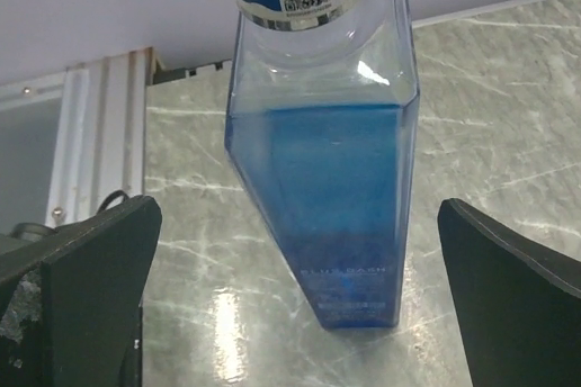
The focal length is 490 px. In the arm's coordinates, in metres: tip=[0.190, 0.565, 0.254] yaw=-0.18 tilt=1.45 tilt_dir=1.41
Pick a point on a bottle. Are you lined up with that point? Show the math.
Bottle: at (323, 89)
Spot straight below the gripper: (349, 355)
Gap right in the picture ~ 0.013 m (measured in the arm's xy plane; from this camera angle, the point appears left of the landing spot)
Gap up in the picture ~ 0.018 m
Picture right, in the arm's axes = (cos(yaw), sin(yaw)) = (cos(-0.18), sin(-0.18)) = (0.984, -0.179)
Picture up, in the arm's axes = (-sin(yaw), cos(yaw)) = (0.179, 0.984)
Move = gap right * picture right + gap up * picture up = 0.013 * (0.984, -0.179) + 0.018 * (0.179, 0.984) = (0.016, 0.015) m
New position = tip + move = (0.190, 0.565) + (0.016, 0.015) = (0.206, 0.580) m
Length of the move = sqrt(0.016**2 + 0.015**2) = 0.022 m
Lined up (within 0.02 m)? 0.022 >= 0.02, so no
